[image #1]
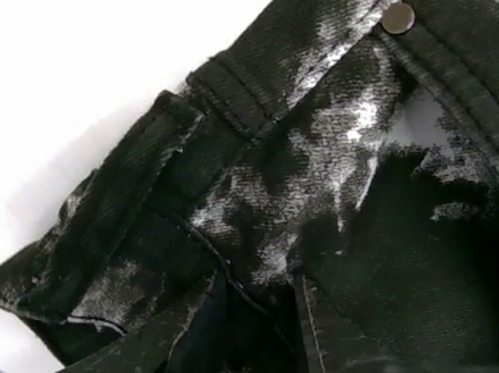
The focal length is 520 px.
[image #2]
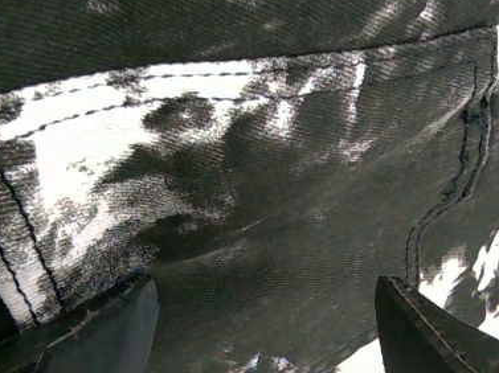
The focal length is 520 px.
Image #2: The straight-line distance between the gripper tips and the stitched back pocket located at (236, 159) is 4.0 cm.
